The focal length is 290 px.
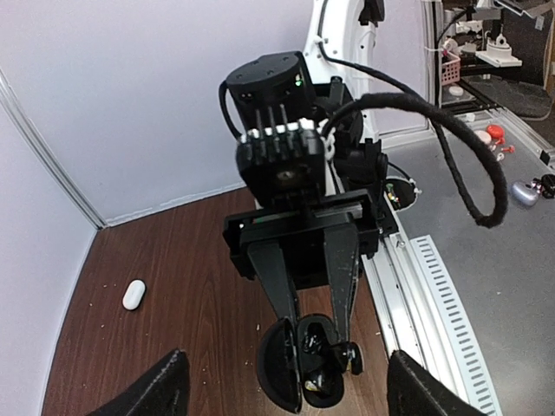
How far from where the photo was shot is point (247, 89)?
18.7 centimetres

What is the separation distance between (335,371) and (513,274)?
41.9cm

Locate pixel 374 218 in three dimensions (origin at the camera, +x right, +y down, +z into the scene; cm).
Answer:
(5.8, 0.1, 18.3)

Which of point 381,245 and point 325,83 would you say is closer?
point 325,83

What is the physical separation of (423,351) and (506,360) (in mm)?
126

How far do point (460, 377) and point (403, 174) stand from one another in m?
0.410

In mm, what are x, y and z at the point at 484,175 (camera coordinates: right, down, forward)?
(421, -88, 515)

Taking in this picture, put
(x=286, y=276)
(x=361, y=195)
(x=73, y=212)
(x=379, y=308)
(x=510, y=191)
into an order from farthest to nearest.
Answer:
(x=73, y=212) → (x=510, y=191) → (x=379, y=308) → (x=361, y=195) → (x=286, y=276)

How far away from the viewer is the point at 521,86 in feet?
2.693

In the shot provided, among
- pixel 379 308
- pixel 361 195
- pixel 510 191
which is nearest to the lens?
pixel 361 195

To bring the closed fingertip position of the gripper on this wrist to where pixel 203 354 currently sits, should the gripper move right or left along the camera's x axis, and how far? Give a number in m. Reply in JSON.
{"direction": "left", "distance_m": 0.133}

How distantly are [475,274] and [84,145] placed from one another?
91.0 centimetres

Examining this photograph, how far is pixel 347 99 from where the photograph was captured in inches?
11.04

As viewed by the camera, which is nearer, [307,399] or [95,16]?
[307,399]

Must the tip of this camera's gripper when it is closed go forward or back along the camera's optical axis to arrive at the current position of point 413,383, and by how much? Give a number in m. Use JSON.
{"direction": "back", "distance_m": 0.023}

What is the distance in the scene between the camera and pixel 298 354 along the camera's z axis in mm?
131

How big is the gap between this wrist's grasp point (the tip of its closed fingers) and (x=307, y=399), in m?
0.041

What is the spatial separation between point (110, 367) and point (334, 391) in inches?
20.49

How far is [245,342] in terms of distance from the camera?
425 mm

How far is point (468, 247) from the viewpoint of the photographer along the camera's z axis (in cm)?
42.4

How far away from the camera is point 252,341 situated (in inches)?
16.65

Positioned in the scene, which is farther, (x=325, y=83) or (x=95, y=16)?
(x=95, y=16)

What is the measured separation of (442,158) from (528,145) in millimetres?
256

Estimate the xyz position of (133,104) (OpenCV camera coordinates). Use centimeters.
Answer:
(-35.2, -26.1, 58.1)

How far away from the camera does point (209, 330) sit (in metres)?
0.455

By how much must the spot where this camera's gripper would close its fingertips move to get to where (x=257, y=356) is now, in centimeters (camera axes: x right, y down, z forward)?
(-1.4, 1.2, 3.3)

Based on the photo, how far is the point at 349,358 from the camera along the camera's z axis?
0.117 m
